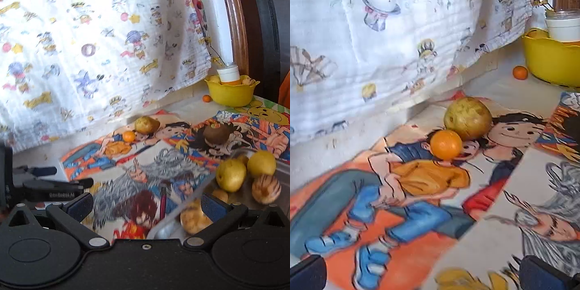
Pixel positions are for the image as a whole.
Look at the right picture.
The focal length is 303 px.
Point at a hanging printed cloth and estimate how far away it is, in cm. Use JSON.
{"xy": [298, 24], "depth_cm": 17.3}
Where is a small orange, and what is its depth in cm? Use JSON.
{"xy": [446, 144], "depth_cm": 31.9}
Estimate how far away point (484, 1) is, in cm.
42.8
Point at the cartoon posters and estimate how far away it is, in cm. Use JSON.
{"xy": [404, 203], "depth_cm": 26.3}
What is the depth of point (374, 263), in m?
0.20
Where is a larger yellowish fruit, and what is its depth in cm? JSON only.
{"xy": [467, 118], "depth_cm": 34.0}
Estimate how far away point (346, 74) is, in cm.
21.5
